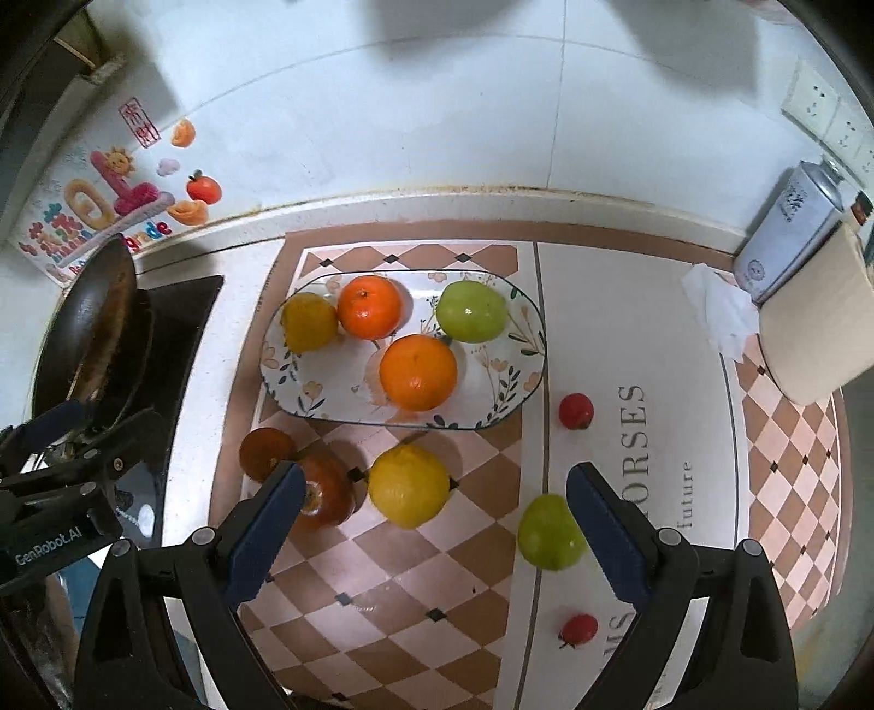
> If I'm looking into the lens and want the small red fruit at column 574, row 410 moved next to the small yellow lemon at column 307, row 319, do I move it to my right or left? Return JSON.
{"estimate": "right"}
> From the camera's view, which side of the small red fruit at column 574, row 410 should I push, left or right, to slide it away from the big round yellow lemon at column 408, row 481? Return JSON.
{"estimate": "left"}
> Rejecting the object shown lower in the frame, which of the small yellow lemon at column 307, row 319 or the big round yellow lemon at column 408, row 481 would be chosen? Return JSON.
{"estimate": "the small yellow lemon"}
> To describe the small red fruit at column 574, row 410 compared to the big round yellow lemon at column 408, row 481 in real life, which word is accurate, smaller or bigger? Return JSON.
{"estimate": "smaller"}
